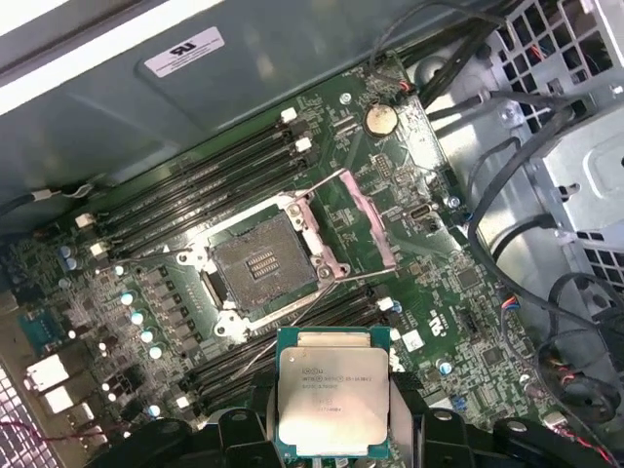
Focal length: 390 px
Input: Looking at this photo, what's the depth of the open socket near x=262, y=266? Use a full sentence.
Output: Relative to the camera, the open socket near x=262, y=266 sits at a depth of 26.3 cm.
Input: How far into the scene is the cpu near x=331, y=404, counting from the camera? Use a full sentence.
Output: Along the camera's viewing axis, the cpu near x=331, y=404 is 14.5 cm out.
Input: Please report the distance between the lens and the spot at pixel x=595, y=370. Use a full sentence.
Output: The picture puts the spot at pixel x=595, y=370 at a depth of 26.9 cm.
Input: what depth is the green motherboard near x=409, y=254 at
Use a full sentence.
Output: The z-distance from the camera to the green motherboard near x=409, y=254 is 26.6 cm.
